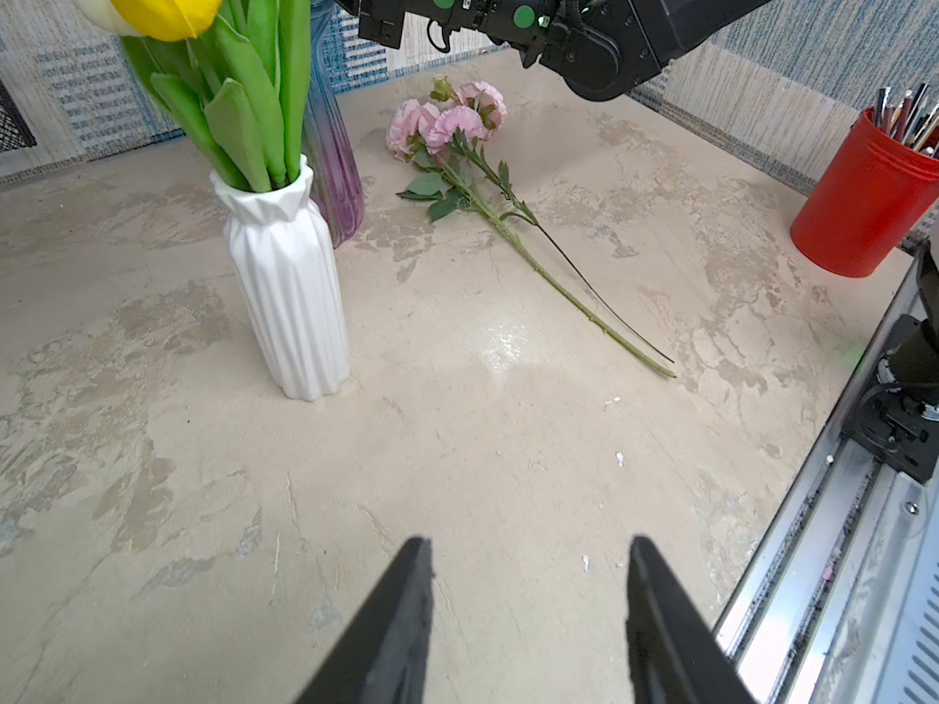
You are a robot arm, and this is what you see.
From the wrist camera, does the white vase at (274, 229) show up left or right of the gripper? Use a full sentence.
The side of the gripper that the white vase at (274, 229) is on is the left.
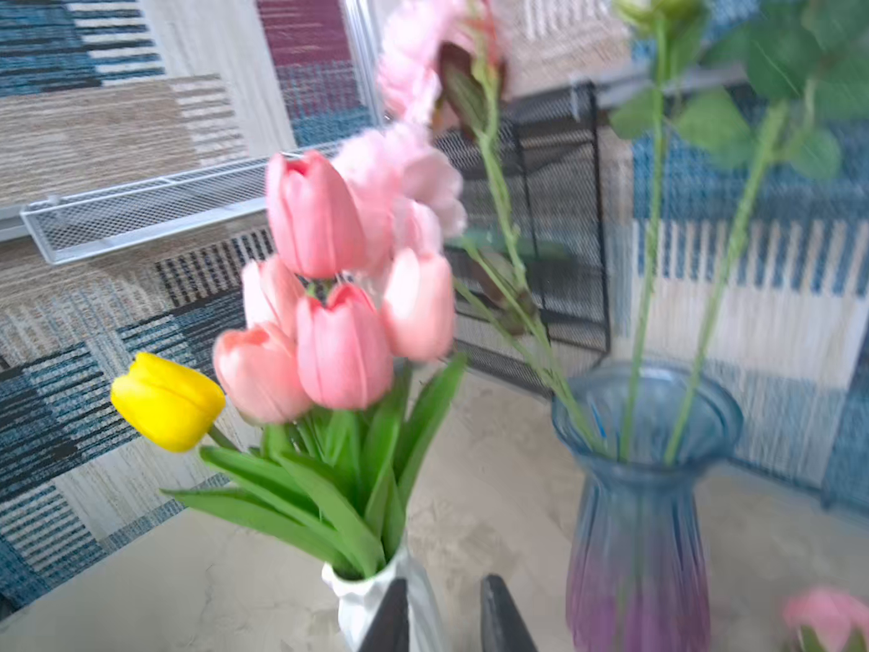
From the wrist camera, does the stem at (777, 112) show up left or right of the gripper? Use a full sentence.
The side of the gripper that the stem at (777, 112) is on is the right.
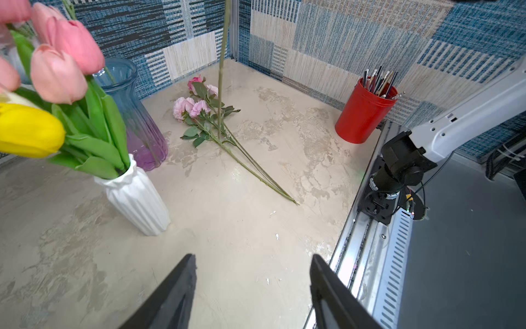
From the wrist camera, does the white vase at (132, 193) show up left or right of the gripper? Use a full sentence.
The side of the gripper that the white vase at (132, 193) is on is the left.
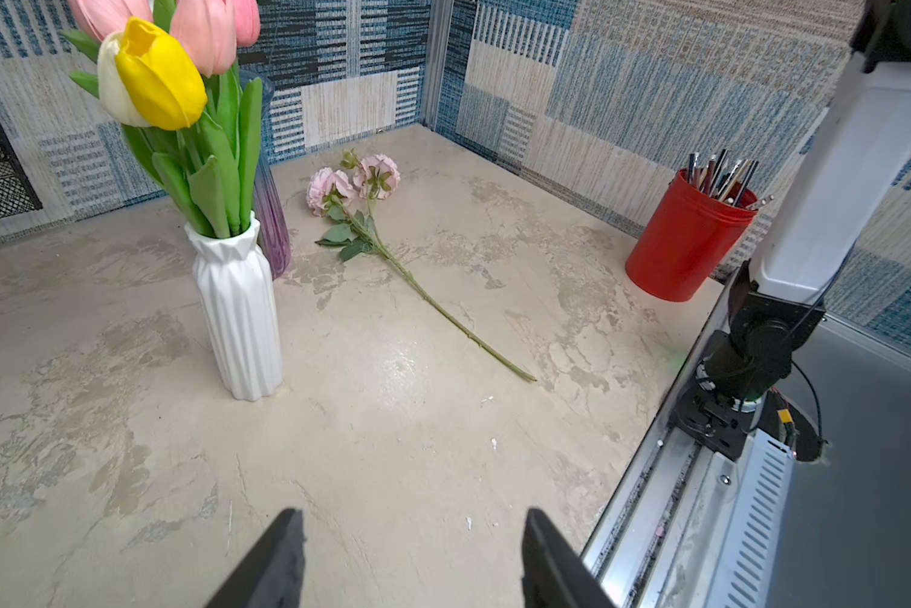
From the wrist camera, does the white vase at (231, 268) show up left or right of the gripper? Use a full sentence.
The side of the gripper that the white vase at (231, 268) is on is the left.
